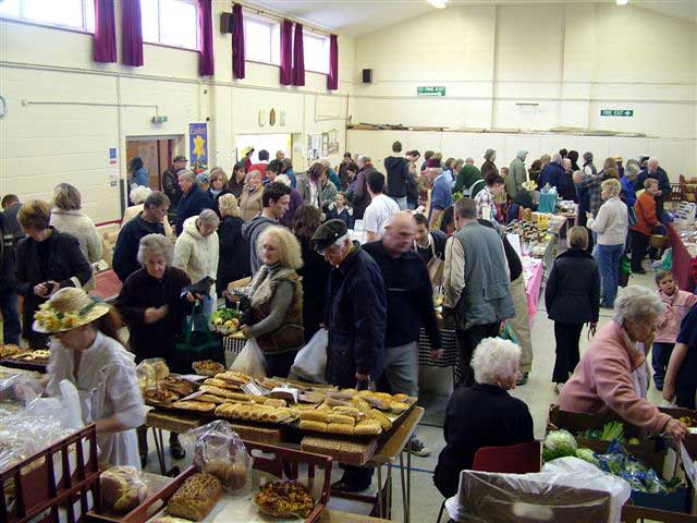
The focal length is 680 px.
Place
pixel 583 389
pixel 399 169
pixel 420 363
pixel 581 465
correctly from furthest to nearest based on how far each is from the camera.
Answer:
pixel 399 169, pixel 420 363, pixel 583 389, pixel 581 465

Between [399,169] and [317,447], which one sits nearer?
[317,447]

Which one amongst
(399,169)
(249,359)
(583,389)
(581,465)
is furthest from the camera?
(399,169)

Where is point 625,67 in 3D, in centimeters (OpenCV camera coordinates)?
(672, -471, 1658)

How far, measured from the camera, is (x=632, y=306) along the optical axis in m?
3.19

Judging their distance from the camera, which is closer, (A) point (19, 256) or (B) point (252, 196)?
(A) point (19, 256)

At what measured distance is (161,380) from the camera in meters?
3.59

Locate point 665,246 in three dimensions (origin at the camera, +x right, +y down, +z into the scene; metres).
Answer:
(4.47, -0.21, 9.62)

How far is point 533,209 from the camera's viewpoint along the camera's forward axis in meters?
10.1

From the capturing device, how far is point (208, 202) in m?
6.88

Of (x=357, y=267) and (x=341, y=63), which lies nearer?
(x=357, y=267)

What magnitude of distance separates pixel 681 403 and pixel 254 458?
290 cm

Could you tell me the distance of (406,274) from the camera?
4031 millimetres

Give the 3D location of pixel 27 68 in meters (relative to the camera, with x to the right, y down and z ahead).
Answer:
(-3.60, -2.17, 7.68)

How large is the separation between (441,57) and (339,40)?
105 inches

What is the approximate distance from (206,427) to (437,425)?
255 cm

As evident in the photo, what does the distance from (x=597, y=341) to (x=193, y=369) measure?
250 cm

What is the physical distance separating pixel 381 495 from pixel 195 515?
116cm

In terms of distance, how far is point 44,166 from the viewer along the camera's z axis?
8.05 metres

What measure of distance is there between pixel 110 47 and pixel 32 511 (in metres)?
8.06

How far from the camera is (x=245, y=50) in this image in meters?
13.0

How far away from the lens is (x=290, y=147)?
15656 millimetres

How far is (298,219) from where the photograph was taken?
15.4 feet
